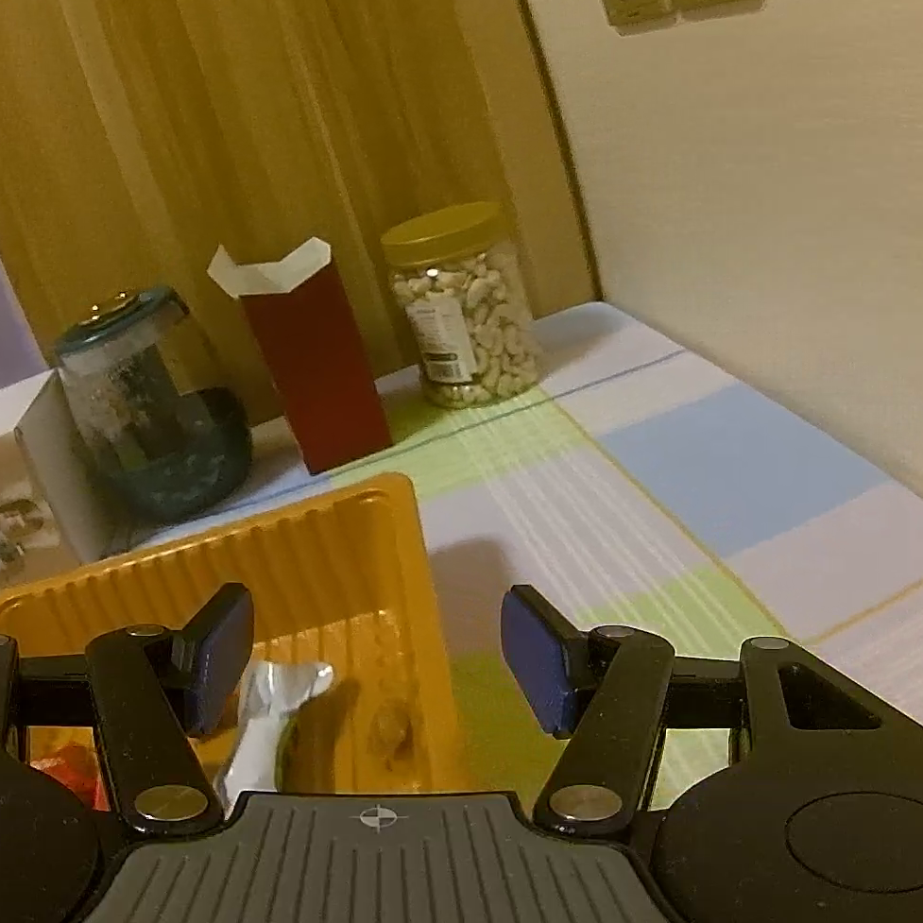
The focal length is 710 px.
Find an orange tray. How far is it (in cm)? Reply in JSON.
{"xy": [333, 571], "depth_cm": 36.2}
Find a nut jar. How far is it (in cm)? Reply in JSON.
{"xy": [454, 272], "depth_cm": 49.2}
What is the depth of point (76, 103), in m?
0.505
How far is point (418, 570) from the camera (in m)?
0.286
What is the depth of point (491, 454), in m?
0.470
